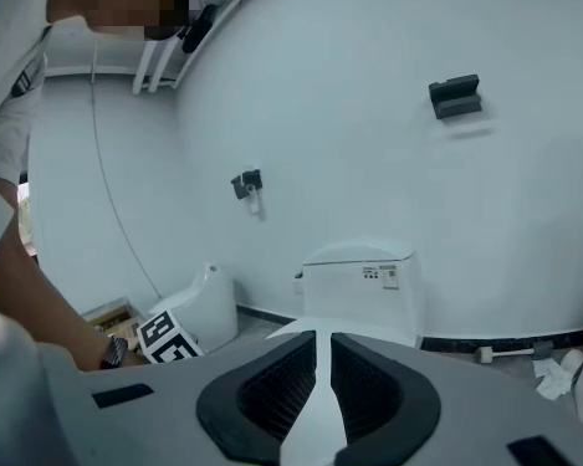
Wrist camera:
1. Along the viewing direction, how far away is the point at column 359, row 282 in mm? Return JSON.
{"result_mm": 522}
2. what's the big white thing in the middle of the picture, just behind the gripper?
a white toilet
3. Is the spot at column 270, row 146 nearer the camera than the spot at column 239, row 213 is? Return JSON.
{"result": true}
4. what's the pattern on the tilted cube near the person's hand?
it has a blocky black and white pattern, like a printed square marker.
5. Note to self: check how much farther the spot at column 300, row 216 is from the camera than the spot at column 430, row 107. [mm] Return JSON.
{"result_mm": 516}
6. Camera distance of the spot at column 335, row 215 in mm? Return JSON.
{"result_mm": 866}
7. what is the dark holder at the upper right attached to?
the wall
